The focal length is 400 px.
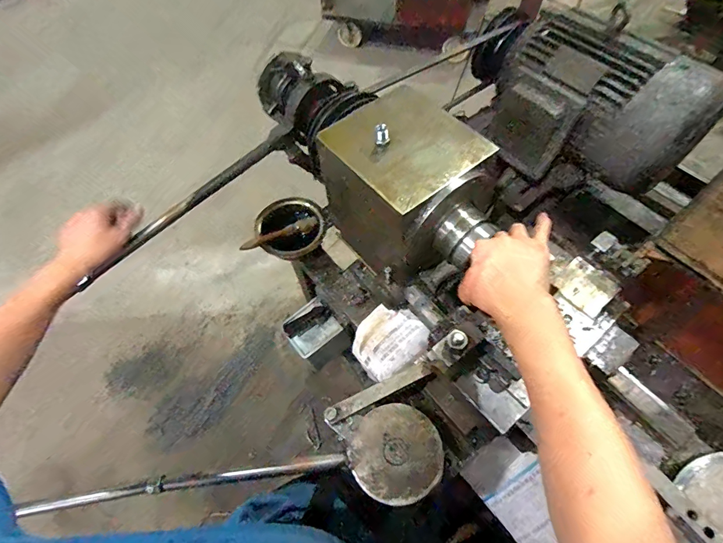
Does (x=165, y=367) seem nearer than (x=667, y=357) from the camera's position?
No

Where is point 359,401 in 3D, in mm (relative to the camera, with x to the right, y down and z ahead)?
(-2, 150, 456)

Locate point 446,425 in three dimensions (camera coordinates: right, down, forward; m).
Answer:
(0.099, 0.181, 0.465)

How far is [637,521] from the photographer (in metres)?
0.237

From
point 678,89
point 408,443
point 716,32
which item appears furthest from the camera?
point 716,32

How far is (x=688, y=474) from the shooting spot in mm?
427

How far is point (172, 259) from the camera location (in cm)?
157.3

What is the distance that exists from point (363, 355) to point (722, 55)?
3.786 feet

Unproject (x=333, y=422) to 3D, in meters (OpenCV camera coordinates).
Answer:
(-0.032, 0.170, 0.447)

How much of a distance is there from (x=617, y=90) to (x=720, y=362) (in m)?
0.418

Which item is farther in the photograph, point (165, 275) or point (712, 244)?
point (165, 275)

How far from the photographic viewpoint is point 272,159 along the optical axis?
5.082 feet

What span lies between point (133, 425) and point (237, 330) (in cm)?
45.2

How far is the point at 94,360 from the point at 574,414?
5.098 feet

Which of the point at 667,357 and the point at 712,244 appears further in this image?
the point at 667,357

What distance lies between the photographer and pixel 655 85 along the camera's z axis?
1.807ft

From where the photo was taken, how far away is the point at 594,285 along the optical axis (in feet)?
1.731

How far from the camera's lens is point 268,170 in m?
1.594

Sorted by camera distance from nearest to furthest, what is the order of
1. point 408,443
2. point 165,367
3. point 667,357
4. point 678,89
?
point 408,443 → point 678,89 → point 667,357 → point 165,367

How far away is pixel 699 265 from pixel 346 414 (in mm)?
479

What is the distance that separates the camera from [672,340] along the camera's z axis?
61.8 centimetres

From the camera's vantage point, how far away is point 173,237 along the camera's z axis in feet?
5.129

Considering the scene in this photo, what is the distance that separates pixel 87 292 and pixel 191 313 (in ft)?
1.167
